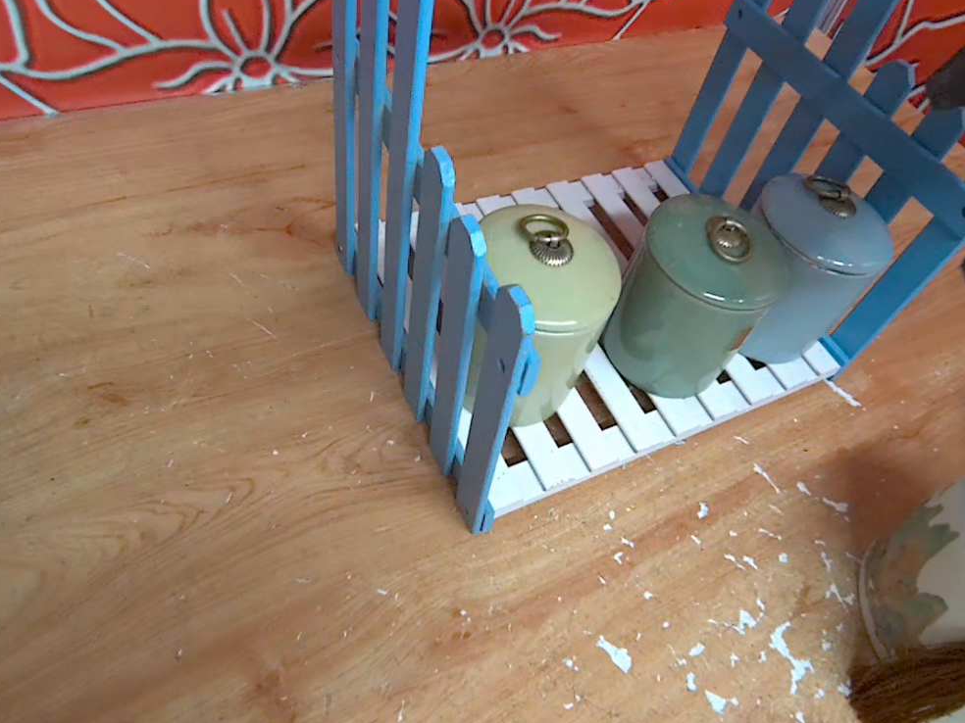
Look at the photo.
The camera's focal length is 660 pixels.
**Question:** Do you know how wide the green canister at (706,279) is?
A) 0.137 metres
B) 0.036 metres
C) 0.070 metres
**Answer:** C

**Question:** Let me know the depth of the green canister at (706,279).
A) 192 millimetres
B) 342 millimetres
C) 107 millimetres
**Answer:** B

